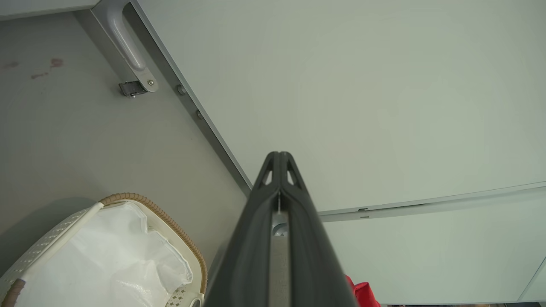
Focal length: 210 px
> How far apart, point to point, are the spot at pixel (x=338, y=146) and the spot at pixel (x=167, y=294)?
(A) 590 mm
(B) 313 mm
A
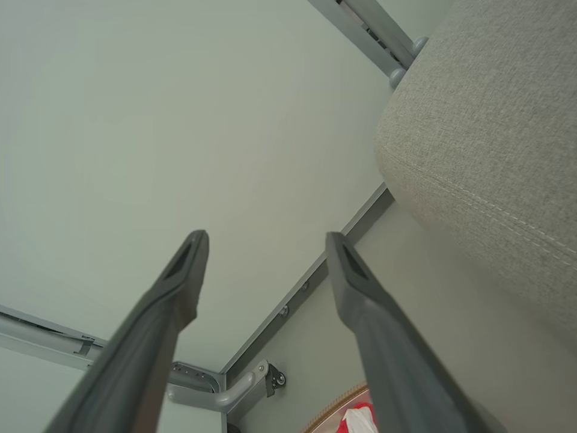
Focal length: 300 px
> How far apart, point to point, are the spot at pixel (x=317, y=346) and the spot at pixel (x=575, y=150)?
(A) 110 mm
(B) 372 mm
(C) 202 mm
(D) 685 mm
D
